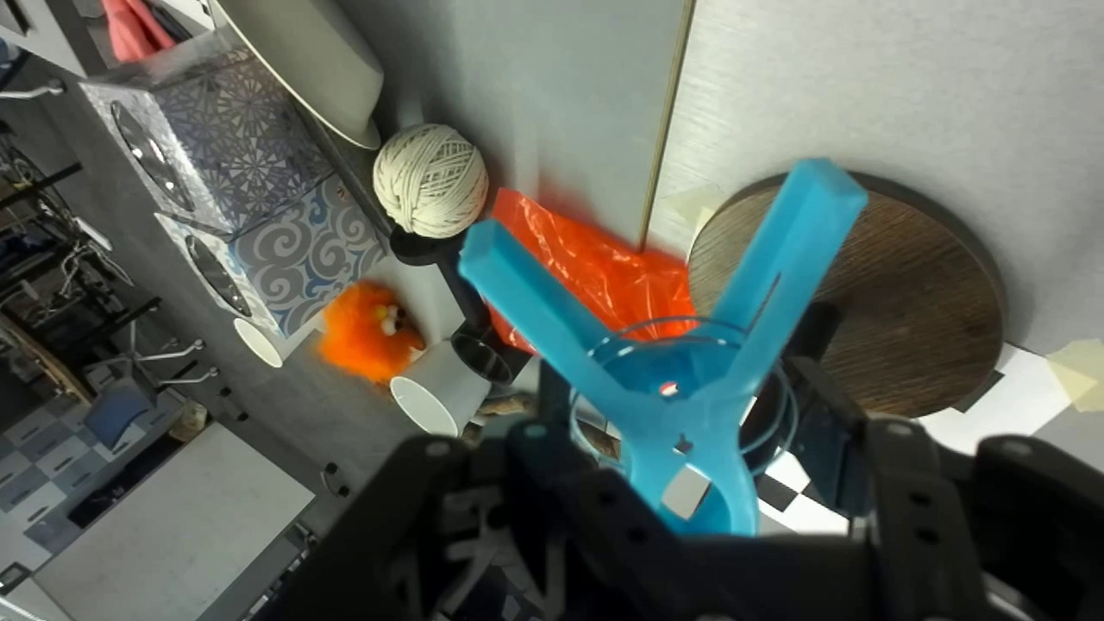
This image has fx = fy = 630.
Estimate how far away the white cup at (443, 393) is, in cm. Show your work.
Physical span ≈ 8.2 cm
Endpoints: (412, 363), (469, 419)
Apparent span = √((469 − 412)² + (419 − 363)²) = 80 px
Distance = focal length × physical span ÷ apparent span = 630 × 8.2 ÷ 80 = 64.6 cm
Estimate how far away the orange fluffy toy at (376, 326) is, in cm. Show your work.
Physical span ≈ 9.5 cm
Endpoints: (336, 365), (399, 306)
Apparent span = √((399 − 336)² + (365 − 306)²) = 86 px
Distance = focal length × physical span ÷ apparent span = 630 × 9.5 ÷ 86 = 69.6 cm
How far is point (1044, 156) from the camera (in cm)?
26.3
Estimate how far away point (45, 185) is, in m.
4.265
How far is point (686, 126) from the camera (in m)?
0.347
